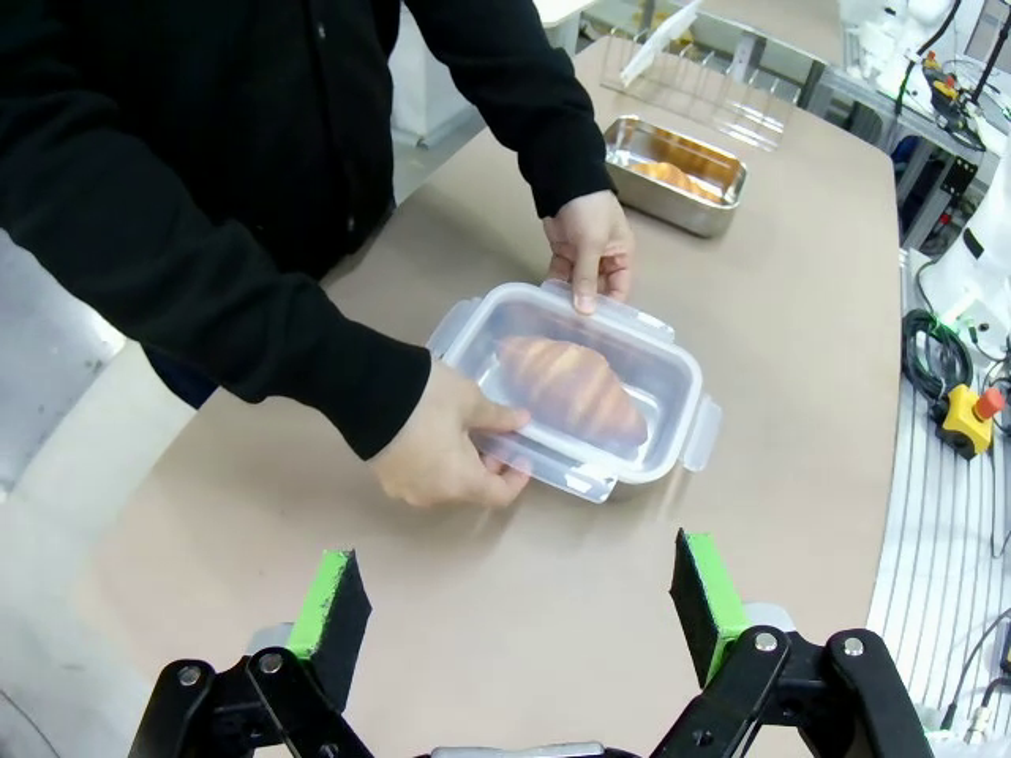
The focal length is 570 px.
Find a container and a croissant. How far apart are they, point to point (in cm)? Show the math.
Container: pixel (637, 142), depth ≈ 68.8 cm
Croissant: pixel (563, 382), depth ≈ 45.1 cm
Offset across the image ≈ 34.0 cm
Depth offset = 68.8 - 45.1 = 23.7 cm
Total distance = sqrt(offset across the image^2 + depth offset^2) = sqrt(34.0^2 + 23.7^2) = 41.4 cm
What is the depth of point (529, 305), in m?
0.487
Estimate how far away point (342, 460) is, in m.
0.446
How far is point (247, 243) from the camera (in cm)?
31.0
